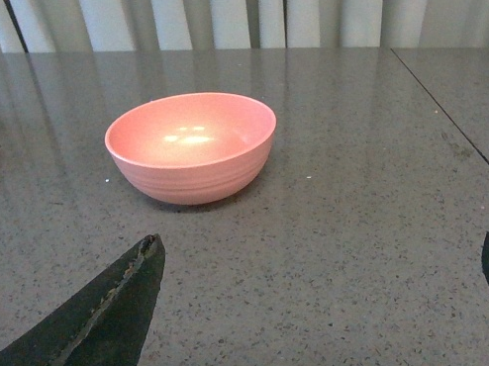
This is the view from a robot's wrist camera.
Is the breadth of the bowl at <192, 146> smaller than 200 millimeters?
yes

